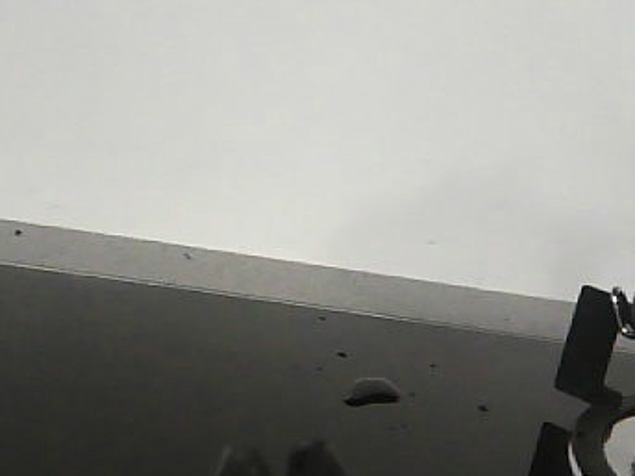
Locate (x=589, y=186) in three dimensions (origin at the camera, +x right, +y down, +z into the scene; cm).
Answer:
(17.3, -3.3, 59.1)

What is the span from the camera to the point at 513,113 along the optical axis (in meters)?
0.573

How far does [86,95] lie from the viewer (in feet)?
1.780

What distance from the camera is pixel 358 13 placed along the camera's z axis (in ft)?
1.794

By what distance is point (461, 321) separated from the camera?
53.4 centimetres

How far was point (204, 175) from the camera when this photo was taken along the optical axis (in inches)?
22.22

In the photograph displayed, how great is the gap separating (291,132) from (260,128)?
0.064 feet

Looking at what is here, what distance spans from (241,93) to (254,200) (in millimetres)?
67

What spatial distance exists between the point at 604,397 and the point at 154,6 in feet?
1.072

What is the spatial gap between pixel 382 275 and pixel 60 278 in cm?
21.3

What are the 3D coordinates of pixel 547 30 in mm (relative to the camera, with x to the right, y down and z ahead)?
(138, -125, 561)

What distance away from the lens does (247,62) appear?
1.797 feet

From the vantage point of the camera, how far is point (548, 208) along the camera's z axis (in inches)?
23.35

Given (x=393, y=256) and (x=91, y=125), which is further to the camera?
(x=393, y=256)

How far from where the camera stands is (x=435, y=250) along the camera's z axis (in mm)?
594

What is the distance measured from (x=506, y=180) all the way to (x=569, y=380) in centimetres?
20.0

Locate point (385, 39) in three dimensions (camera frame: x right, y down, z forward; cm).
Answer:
(4.1, -11.9, 55.3)

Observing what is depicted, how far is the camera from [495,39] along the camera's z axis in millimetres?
559

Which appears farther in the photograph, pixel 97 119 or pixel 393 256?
pixel 393 256

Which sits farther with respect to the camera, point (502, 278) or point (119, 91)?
point (502, 278)

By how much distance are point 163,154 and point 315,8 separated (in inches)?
4.99
